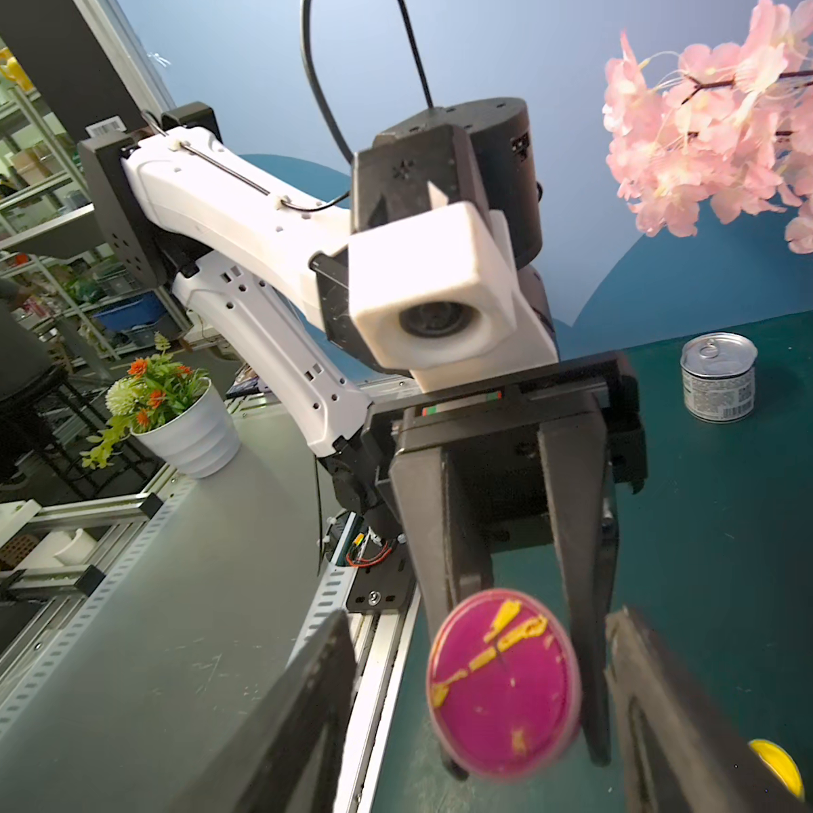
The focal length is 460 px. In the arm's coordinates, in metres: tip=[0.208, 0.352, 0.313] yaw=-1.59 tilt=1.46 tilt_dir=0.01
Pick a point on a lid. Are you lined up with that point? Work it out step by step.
Lid: pixel (502, 683)
Spot straight below the gripper: (481, 650)
Gap right in the picture ≈ 0.003 m
Gap up in the picture ≈ -0.005 m
Picture right, in the arm's axes = (cos(yaw), sin(yaw)) = (cos(-1.59), sin(-1.59)) = (-0.019, -1.000)
Picture up, in the arm's axes = (-sin(yaw), cos(yaw)) = (1.000, -0.019)
Move = gap right · picture right + gap up · picture up = 0.003 · (-0.019, -1.000) + (-0.005) · (1.000, -0.019) = (-0.005, -0.003) m
New position = tip + move = (0.208, 0.352) + (-0.005, -0.003) = (0.203, 0.349) m
Distance to move = √((-0.005)² + (-0.003)²) = 0.006 m
Lined up (within 0.02 m)? 0.006 < 0.02, so yes
